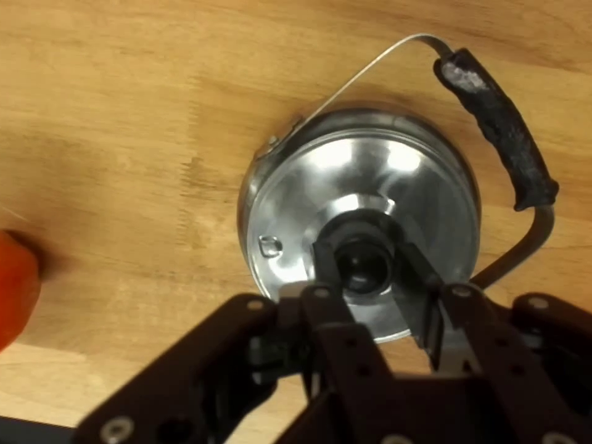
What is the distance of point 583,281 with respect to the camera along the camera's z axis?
10.89 inches

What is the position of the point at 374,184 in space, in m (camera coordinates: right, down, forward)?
(0.032, -0.015, 0.185)

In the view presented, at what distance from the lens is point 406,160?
0.18 metres

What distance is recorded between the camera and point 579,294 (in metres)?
0.28

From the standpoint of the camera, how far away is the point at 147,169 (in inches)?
10.40

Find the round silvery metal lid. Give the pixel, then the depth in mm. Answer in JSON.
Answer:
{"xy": [414, 213], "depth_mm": 190}

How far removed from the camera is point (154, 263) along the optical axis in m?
0.29

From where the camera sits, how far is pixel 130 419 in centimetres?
8.0

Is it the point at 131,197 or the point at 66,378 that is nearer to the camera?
the point at 131,197

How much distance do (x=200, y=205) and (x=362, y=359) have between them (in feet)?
0.64

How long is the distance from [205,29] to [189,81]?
2.8cm

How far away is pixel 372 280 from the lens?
6.77 inches

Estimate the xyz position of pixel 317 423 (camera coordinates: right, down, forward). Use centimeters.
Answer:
(0.4, 3.7, 8.3)

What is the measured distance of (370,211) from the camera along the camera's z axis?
0.606ft

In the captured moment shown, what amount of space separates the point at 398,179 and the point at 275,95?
0.10 metres

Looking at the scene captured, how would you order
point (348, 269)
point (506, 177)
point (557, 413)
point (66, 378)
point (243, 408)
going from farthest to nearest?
point (66, 378) → point (506, 177) → point (348, 269) → point (243, 408) → point (557, 413)

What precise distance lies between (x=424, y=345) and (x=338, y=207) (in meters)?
0.07

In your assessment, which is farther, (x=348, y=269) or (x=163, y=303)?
(x=163, y=303)
